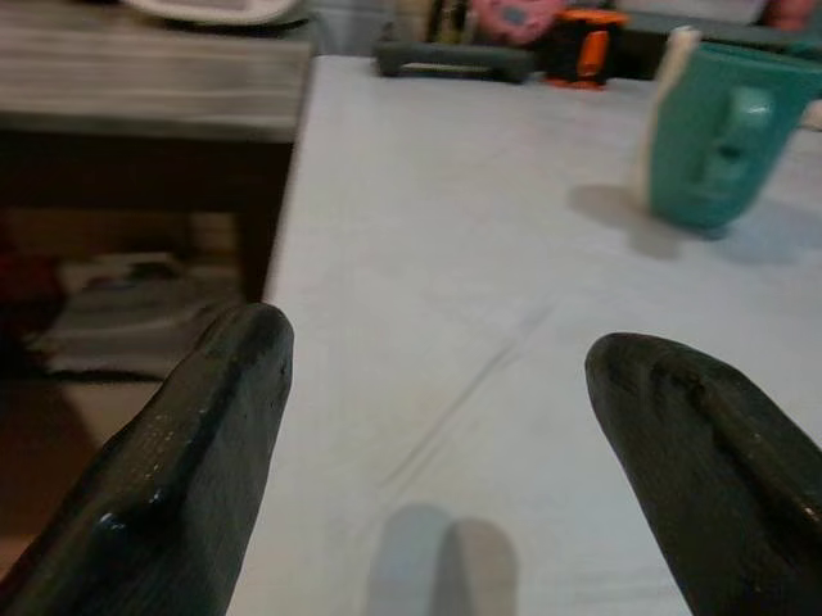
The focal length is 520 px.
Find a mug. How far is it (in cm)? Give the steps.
Pixel: (719, 135)
Opposite edges: (651, 119), (780, 152)
Size in pixels = √((780 − 651)² + (152 − 119)²) = 133 px
Actual size ≈ 7.1 cm
Depth = focal length × actual size / size in pixels = 520 × 7.1 / 133 = 27.8 cm
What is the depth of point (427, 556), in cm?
13.8
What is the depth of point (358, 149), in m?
0.394
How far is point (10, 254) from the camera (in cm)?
97.8
